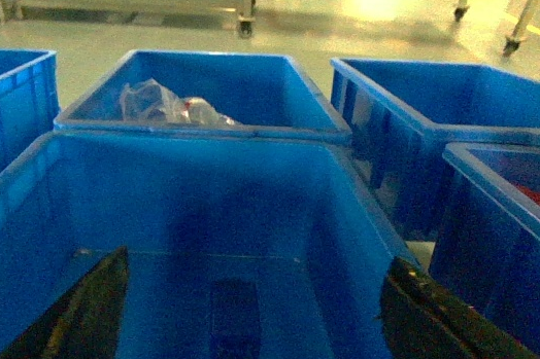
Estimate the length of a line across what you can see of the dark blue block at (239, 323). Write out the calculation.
Actual size: about 4.2 cm
Edges: (212, 324), (259, 323)
Size in pixels = sqrt((259 - 212)^2 + (324 - 323)^2) = 47 px
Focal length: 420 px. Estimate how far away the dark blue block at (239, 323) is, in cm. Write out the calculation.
Distance from the camera = focal length * actual size / size in pixels = 420 * 4.2 / 47 = 37.5 cm
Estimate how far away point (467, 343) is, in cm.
7.1
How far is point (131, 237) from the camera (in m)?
0.514
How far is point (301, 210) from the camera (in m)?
0.487
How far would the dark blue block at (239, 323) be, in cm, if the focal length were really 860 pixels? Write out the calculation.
Distance from the camera = focal length * actual size / size in pixels = 860 * 4.2 / 47 = 76.9 cm
